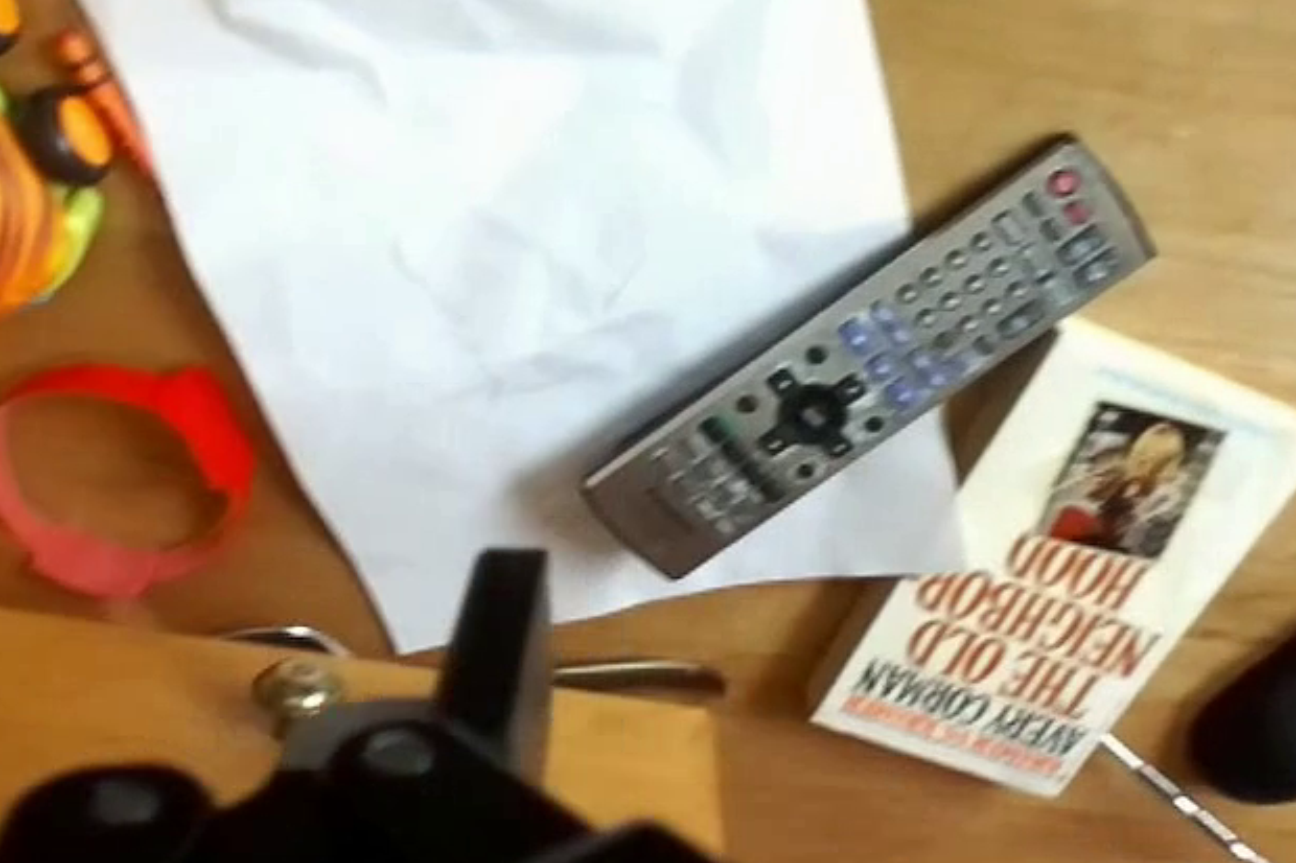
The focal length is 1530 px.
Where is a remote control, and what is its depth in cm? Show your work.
Pixel: (975, 291)
Edge pixels: (620, 540), (1117, 189)
Size in pixels = √((1117 - 620)² + (540 - 189)²) = 608 px
Physical size ≈ 19.2 cm
Distance = focal length · physical size / size in pixels = 1530 · 19.2 / 608 = 48.3 cm
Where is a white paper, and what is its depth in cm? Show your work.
Pixel: (492, 51)
Edge pixels: (211, 307), (894, 143)
Size in pixels = √((894 - 211)² + (307 - 143)²) = 702 px
Physical size ≈ 21.6 cm
Distance = focal length · physical size / size in pixels = 1530 · 21.6 / 702 = 47.1 cm
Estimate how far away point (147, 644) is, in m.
0.403
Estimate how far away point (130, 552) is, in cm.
54.5
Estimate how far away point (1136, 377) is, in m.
0.490
